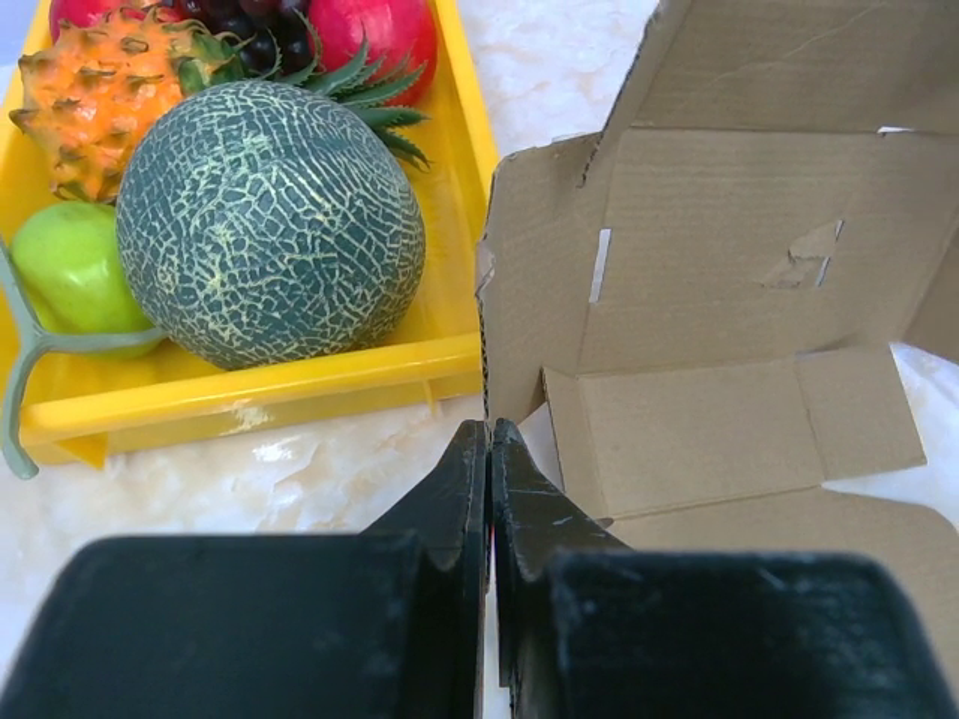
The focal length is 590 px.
To be placed on the green netted melon at pixel (271, 235), does the yellow tray at pixel (92, 411) have to go down or up in the frame?
up
Estimate the width of the green netted melon at pixel (271, 235): is it below 2 inches?
no
In terms of the image's left and right, which way does the box at pixel (705, 270) go to reach the yellow tray at pixel (92, 411)?
left
